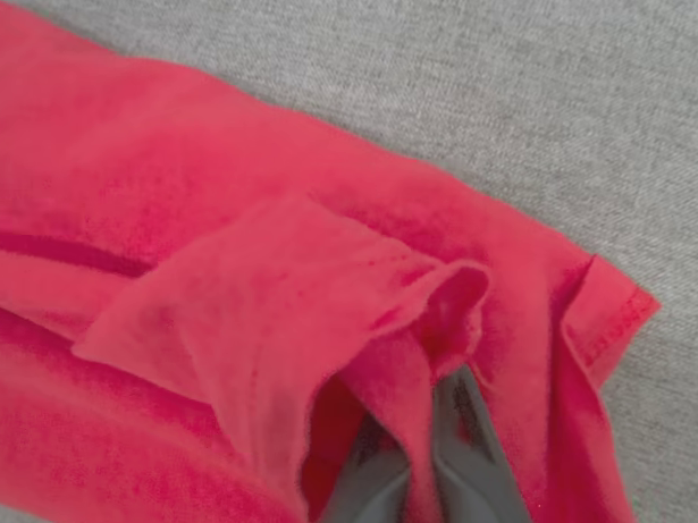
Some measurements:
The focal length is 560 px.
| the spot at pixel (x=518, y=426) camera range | 11.9 centimetres |
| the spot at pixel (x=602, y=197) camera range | 13.2 centimetres |
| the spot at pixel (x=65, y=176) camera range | 14.7 centimetres |
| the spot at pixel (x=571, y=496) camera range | 11.9 centimetres |
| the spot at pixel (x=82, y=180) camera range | 14.6 centimetres |
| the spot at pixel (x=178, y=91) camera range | 14.6 centimetres |
